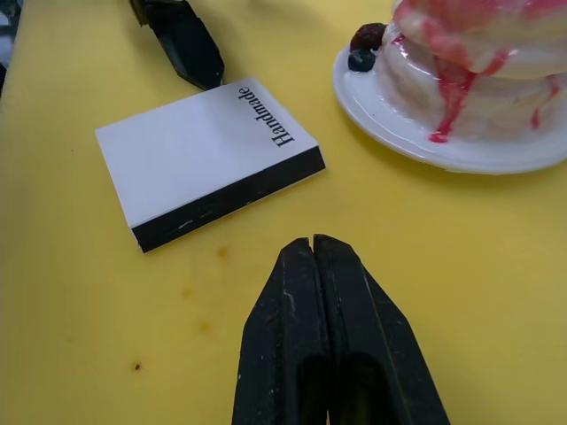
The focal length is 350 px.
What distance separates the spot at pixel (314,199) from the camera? 0.15 m
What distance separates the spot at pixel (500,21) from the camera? 0.11 m
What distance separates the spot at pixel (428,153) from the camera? 0.14 m
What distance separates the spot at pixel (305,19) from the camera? 0.23 m
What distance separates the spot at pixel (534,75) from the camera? 0.12 m
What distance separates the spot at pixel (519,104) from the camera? 0.13 m
